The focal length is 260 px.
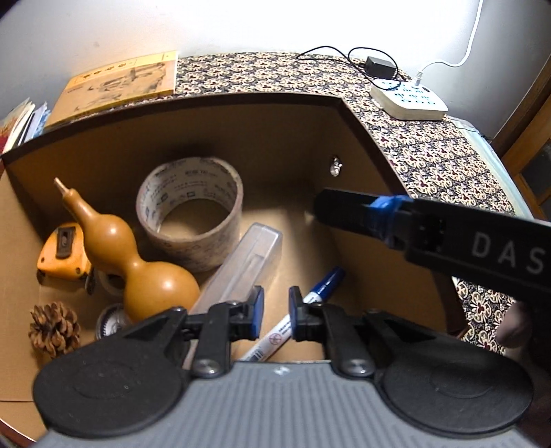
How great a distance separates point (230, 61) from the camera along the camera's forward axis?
0.418 meters

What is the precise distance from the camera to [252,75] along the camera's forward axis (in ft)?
1.298

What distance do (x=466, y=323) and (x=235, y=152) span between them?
213mm

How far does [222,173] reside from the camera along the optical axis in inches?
7.84

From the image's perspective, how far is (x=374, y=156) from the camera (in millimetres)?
170

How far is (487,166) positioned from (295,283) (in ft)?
1.574

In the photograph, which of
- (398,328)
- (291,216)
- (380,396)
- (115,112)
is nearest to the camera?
(380,396)

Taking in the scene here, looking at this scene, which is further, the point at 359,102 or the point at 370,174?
the point at 359,102

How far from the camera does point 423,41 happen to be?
0.498 meters

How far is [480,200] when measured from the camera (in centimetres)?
33.4

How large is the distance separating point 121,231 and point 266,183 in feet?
0.496

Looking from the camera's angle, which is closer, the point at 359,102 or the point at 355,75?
the point at 359,102

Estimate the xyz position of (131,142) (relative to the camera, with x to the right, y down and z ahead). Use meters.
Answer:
(-0.121, -0.069, 0.168)

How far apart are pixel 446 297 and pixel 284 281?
134 mm

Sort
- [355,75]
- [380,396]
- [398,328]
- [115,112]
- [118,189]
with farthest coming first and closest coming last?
[355,75] > [118,189] > [115,112] > [398,328] > [380,396]

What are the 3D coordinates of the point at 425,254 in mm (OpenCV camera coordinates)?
(42, 7, 68)

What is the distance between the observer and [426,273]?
0.136m

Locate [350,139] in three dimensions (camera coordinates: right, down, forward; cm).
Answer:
(5.3, -7.3, 19.5)

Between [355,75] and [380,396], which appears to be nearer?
[380,396]

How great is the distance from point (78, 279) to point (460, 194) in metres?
0.492

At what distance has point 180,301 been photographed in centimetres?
15.1

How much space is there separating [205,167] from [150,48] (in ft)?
1.358

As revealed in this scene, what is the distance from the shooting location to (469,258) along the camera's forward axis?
0.182 feet
